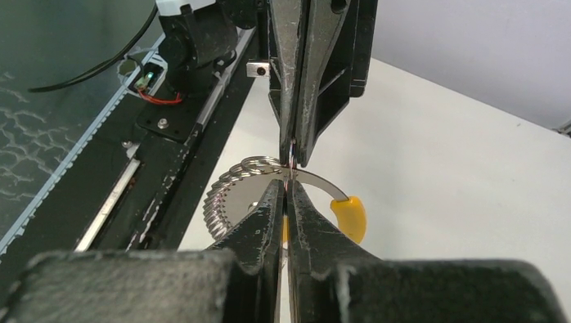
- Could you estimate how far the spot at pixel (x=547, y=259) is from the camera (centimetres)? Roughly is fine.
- 54 centimetres
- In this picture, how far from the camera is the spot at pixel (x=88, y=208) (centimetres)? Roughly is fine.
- 40 centimetres
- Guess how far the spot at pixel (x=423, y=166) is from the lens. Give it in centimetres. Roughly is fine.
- 58 centimetres
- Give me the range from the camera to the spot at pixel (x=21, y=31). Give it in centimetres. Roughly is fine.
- 50 centimetres
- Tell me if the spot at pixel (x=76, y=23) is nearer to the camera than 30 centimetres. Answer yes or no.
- no
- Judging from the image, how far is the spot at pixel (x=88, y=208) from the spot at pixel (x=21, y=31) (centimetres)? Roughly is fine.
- 31 centimetres
